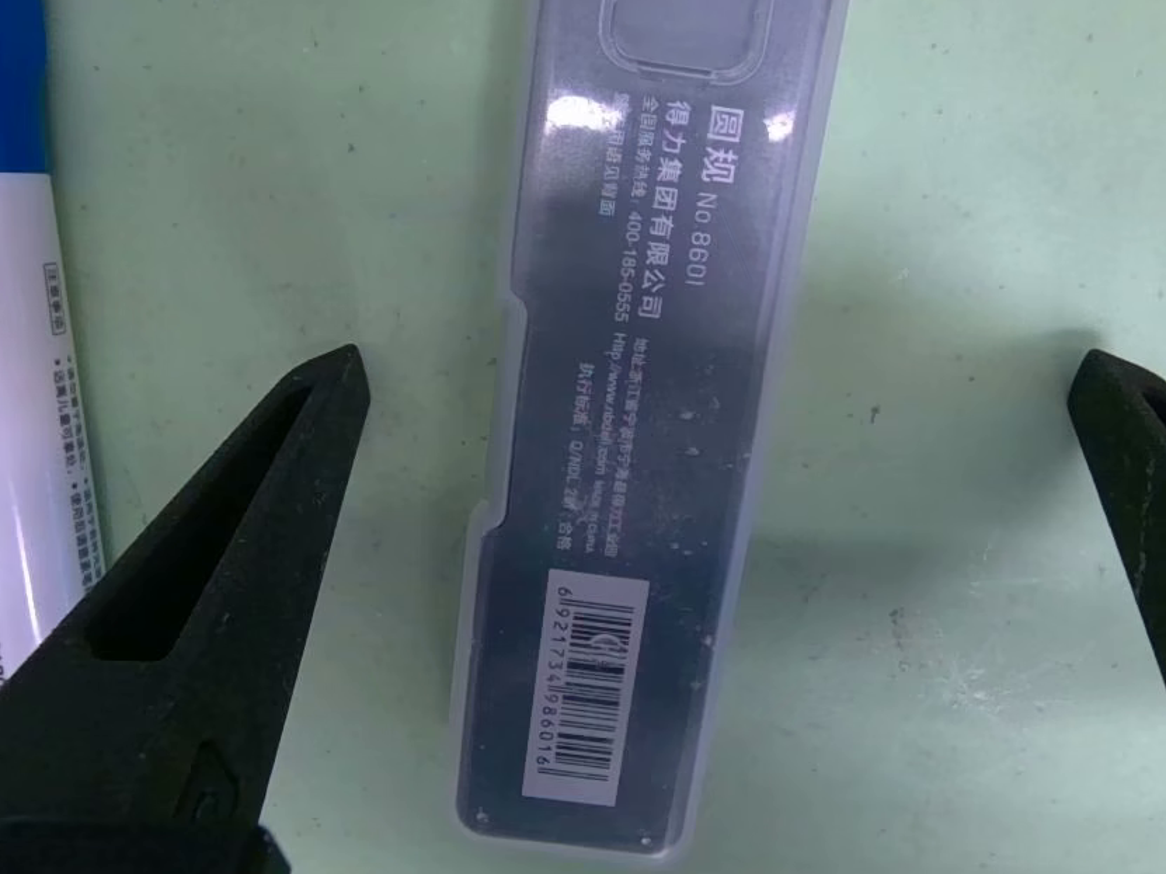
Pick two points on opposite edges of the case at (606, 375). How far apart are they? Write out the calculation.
Actual size ~ 3.2 cm
Opposite edges: (503, 363), (769, 394)
Size in the image = sqrt((769 - 503)**2 + (394 - 363)**2) = 268 px
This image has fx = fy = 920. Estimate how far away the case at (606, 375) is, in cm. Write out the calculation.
Depth = focal length * actual size / size in the image = 920 * 3.2 / 268 = 11.0 cm
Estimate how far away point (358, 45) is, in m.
0.112
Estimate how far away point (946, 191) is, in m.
0.114
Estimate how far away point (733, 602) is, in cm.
11.6
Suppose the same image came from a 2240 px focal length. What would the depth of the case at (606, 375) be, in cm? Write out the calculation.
Depth = focal length * actual size / size in the image = 2240 * 3.2 / 268 = 26.7 cm
